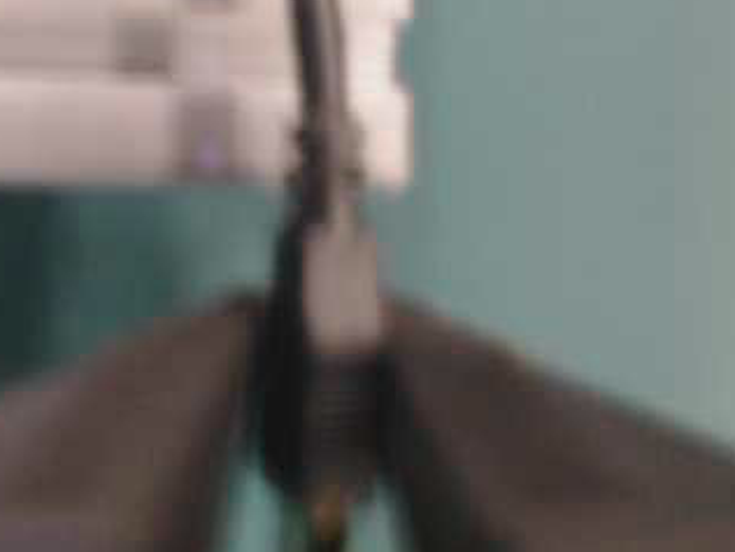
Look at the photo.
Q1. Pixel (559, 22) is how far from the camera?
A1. Approx. 0.200m

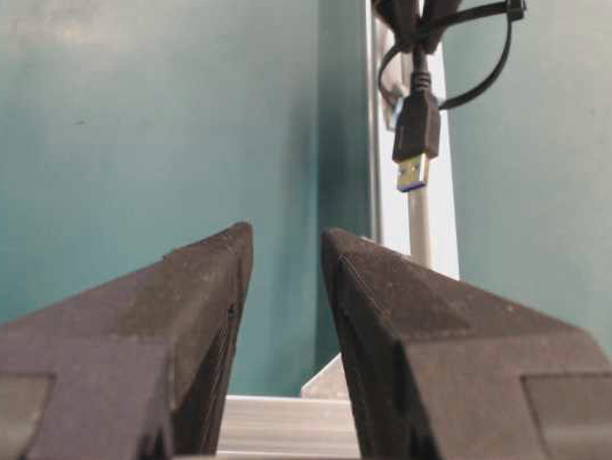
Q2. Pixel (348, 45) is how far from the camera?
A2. Approx. 0.354m

